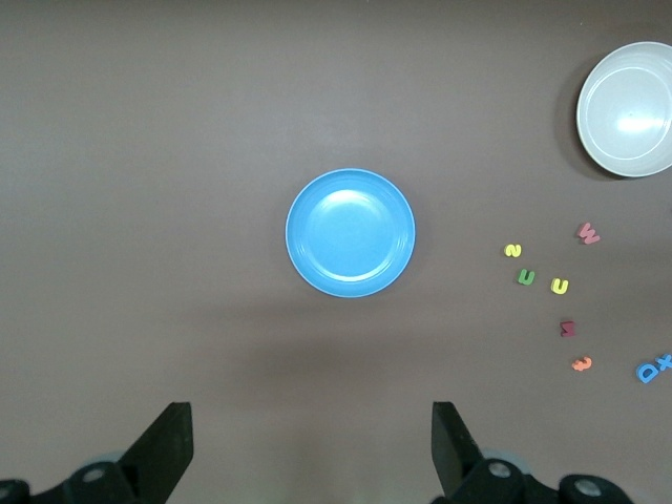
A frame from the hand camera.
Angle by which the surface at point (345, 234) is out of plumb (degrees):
89°
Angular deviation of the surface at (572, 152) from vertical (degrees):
90°
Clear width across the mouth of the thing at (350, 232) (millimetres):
185 millimeters
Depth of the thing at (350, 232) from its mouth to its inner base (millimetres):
18 millimeters
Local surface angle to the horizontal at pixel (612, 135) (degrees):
0°
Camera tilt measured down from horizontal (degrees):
83°
